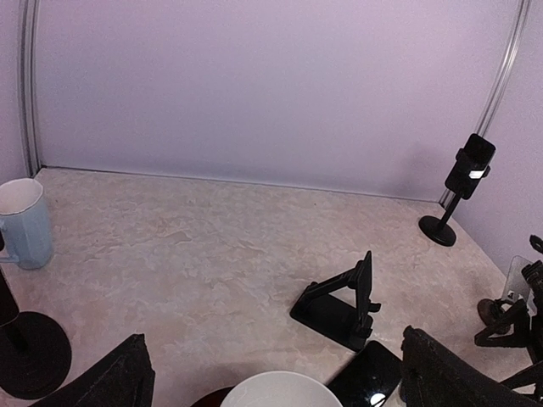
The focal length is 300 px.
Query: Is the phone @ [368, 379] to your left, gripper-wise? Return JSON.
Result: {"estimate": false}
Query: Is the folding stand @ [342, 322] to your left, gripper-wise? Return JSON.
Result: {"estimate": false}
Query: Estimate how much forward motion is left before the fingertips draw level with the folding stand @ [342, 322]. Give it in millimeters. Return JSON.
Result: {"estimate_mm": 219}
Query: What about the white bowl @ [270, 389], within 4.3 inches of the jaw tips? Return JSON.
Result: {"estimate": false}
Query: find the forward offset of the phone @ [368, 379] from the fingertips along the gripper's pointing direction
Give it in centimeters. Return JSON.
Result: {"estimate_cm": 12.7}
